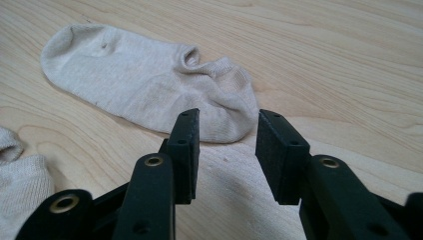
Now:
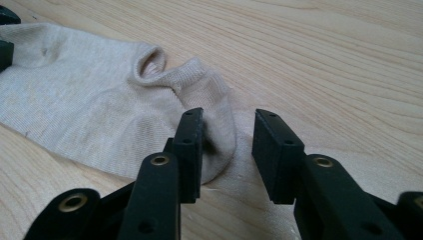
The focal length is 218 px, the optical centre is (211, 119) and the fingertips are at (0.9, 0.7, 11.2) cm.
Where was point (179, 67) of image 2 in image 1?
[214, 61]
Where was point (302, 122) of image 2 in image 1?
[302, 101]
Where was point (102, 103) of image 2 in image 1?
[156, 83]
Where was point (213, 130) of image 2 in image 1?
[242, 104]
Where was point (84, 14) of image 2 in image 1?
[129, 20]
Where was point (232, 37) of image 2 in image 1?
[248, 42]
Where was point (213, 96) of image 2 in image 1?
[238, 81]
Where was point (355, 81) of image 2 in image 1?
[339, 75]
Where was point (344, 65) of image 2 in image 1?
[331, 64]
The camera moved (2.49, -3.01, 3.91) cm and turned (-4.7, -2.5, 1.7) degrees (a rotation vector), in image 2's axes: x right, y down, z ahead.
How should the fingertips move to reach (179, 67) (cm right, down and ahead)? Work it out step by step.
Match in image 1: (214, 61)
Lens distortion: small
With the camera's turn undone = (214, 61) rotated by (4.7, 2.5, -1.7) degrees = (222, 41)
Parallax in x = 222 - 179 = 43 px
Pixels from centre = 222 - 211 = 11 px
Depth = (focal length × move right - pixels from centre × move ahead) / parallax = (218 × 2.49 - 11 × 3.91) / 43 = (542.82 - 43.01) / 43 = 499.81 / 43 = 11.6 cm
Right of the camera = (x - centre x) × depth / focal length = (179 - 211) × 11.6 / 218 = -1.7 cm
Down from the camera = (y - centre y) × depth / focal length = (67 - 119) × 11.6 / 218 = -2.8 cm
Offset = (right, down, depth) - fingertips = (-1.7, -2.8, 11.6) - (0.9, 0.7, 11.2) = (-2.6, -3.5, 0.4) cm
Between the fingers? no
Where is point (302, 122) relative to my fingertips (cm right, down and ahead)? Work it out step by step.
Match in image 1: (302, 101)
Lens distortion: small
With the camera's turn undone = (302, 101) rotated by (4.7, 2.5, -1.7) degrees = (314, 79)
Parallax in y = 79 - 122 = -43 px
Pixels from centre = 79 - 119 = -40 px
Depth = (focal length × move down - pixels from centre × move ahead) / parallax = (218 × (-3.01) - (-40) × 3.91) / (-43) = (-656.18 - (-156.4)) / (-43) = -499.78 / (-43) = 11.6 cm
Right of the camera = (x - centre x) × depth / focal length = (302 - 211) × 11.6 / 218 = 4.8 cm
Down from the camera = (y - centre y) × depth / focal length = (122 - 119) × 11.6 / 218 = 0.2 cm
Offset = (right, down, depth) - fingertips = (4.8, 0.2, 11.6) - (0.9, 0.7, 11.2) = (3.9, -0.5, 0.4) cm
Between the fingers? maybe
